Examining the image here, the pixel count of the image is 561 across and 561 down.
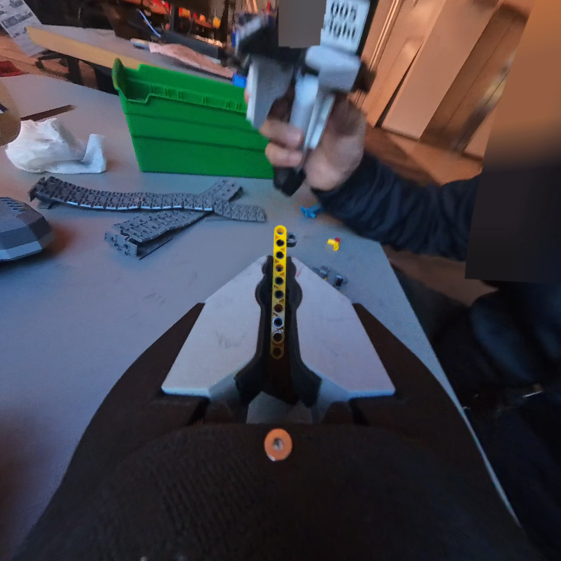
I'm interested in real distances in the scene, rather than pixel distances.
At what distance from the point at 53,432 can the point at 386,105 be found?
6460 mm

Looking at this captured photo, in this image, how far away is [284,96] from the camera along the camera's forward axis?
8.44 inches

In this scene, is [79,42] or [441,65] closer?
[79,42]

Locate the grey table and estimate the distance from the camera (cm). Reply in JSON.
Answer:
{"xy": [91, 318], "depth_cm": 18.5}

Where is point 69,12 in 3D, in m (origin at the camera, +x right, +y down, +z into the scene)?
(-1.976, -2.515, 2.206)

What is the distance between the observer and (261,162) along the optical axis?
41.7 centimetres

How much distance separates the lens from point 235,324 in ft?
0.279

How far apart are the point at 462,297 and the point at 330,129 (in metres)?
1.713

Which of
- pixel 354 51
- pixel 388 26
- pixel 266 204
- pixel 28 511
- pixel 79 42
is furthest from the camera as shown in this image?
pixel 388 26

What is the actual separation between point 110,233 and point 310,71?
22.5 centimetres

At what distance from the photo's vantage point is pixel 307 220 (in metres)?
0.375

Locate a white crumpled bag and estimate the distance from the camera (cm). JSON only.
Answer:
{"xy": [51, 148], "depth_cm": 28.8}

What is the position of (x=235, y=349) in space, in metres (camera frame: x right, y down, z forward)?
(-0.014, 0.022, 0.076)

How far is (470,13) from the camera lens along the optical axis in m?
3.788

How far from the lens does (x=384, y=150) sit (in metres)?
3.957

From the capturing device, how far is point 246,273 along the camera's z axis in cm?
11.4

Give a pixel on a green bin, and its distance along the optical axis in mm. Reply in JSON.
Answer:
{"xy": [194, 127], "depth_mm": 336}

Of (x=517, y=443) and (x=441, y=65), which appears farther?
(x=441, y=65)

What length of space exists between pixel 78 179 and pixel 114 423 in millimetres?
373

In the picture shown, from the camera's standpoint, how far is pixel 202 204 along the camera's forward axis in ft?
0.998
